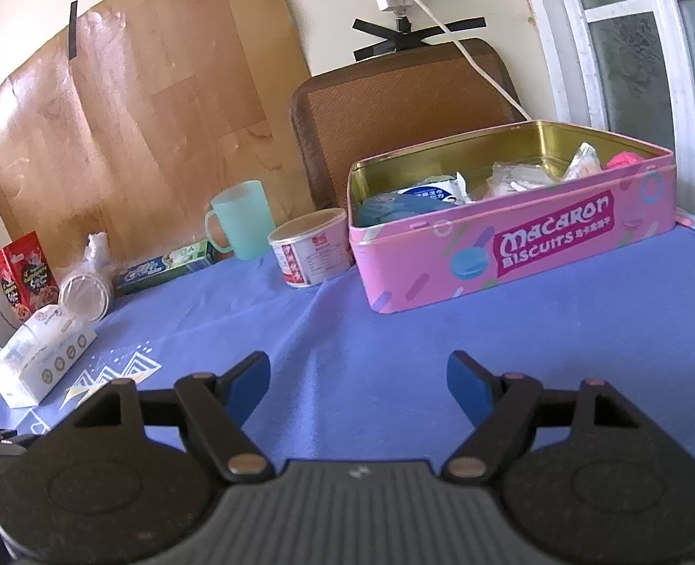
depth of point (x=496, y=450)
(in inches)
2.3 inches
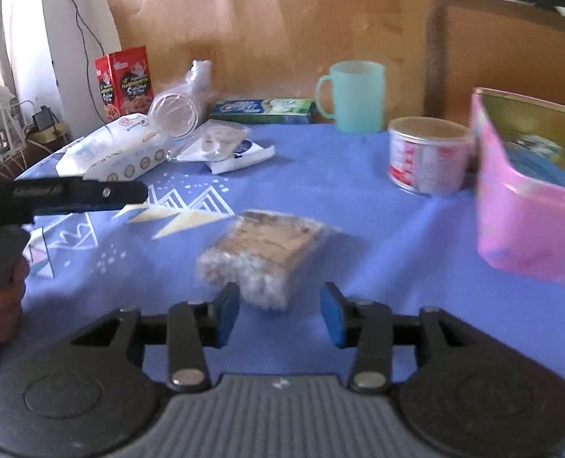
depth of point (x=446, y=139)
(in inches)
9.1 inches
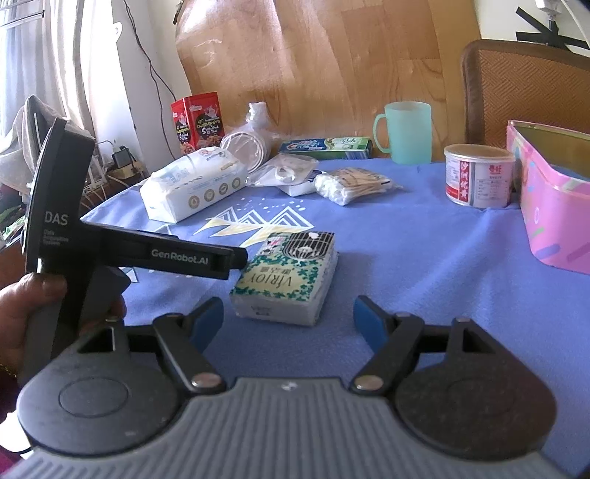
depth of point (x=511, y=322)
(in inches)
4.4 inches
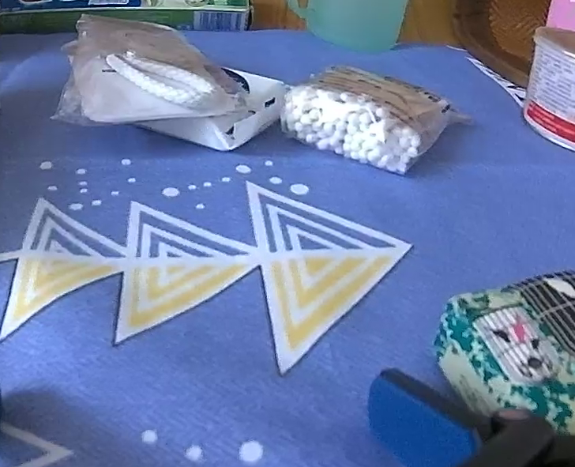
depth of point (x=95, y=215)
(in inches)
8.3 inches
